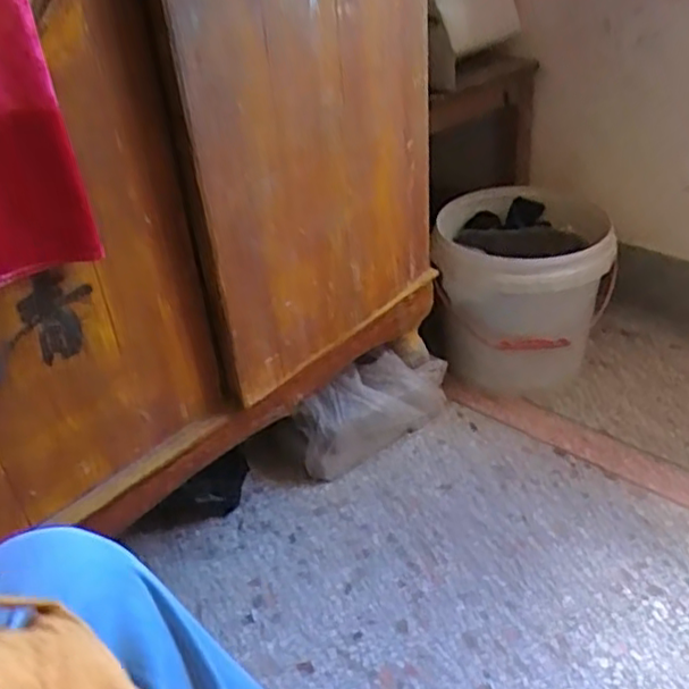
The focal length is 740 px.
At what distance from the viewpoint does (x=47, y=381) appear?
2.128 ft

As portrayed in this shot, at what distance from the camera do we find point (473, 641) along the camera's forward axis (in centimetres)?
82.7

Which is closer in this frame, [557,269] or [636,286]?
[557,269]

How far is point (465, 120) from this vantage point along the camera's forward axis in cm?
124.2

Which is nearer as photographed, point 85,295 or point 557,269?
point 85,295

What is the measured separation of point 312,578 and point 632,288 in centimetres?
80.6

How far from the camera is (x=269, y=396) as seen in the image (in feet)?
2.836

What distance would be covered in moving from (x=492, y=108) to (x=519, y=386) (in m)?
0.465

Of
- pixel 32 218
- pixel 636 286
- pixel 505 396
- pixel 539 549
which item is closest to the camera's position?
pixel 32 218

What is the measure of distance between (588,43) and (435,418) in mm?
644

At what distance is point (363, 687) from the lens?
787 millimetres

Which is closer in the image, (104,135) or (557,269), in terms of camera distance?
(104,135)

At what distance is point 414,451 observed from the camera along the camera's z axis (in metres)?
1.107

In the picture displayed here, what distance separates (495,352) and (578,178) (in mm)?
391

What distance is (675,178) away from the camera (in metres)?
1.254

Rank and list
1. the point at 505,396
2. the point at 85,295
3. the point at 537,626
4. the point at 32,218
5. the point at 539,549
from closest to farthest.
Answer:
the point at 32,218
the point at 85,295
the point at 537,626
the point at 539,549
the point at 505,396

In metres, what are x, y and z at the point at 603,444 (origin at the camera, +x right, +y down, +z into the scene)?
(0.381, 0.148, 1.096)

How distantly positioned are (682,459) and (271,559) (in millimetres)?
604

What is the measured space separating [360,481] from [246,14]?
64.6 centimetres

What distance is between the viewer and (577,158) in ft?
4.310

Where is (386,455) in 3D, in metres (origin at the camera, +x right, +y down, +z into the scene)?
(0.063, 0.167, 1.101)

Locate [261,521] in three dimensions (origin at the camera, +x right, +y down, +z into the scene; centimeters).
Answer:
(-11.4, 24.3, 99.8)

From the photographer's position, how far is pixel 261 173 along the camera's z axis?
0.753 m
